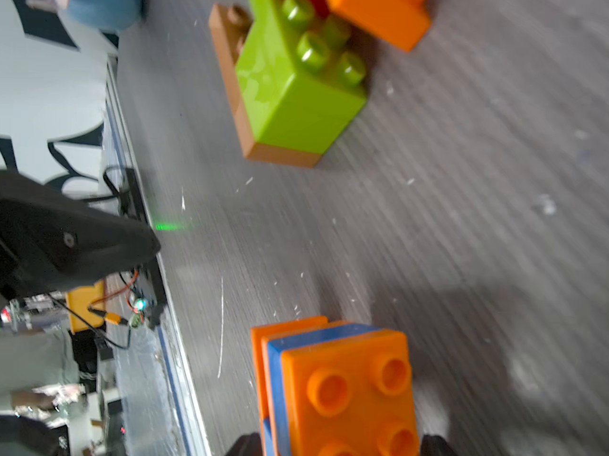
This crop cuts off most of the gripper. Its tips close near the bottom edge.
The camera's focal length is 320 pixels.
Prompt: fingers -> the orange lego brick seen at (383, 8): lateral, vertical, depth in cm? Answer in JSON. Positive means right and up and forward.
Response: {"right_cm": 0.8, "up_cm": 10.7, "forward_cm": 4.1}

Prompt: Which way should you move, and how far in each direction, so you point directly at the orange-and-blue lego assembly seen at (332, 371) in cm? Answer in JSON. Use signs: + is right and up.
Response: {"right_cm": -0.5, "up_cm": 3.4}

